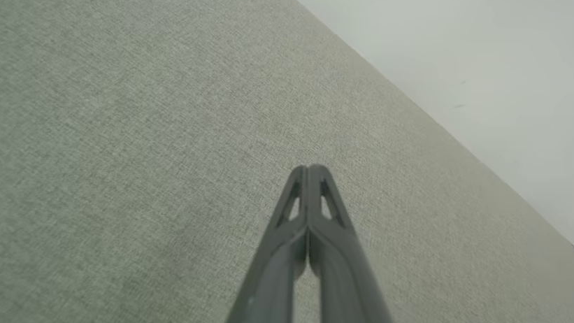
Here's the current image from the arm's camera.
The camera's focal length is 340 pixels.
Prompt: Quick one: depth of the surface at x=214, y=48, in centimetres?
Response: Approx. 25 cm

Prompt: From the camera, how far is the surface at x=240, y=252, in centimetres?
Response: Approx. 18 cm

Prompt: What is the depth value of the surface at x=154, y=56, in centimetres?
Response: Approx. 21 cm

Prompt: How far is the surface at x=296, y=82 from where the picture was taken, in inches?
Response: Approx. 11 in

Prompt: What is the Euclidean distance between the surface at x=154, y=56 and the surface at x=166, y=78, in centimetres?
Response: Approx. 2 cm

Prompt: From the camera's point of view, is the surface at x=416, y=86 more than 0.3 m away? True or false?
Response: True

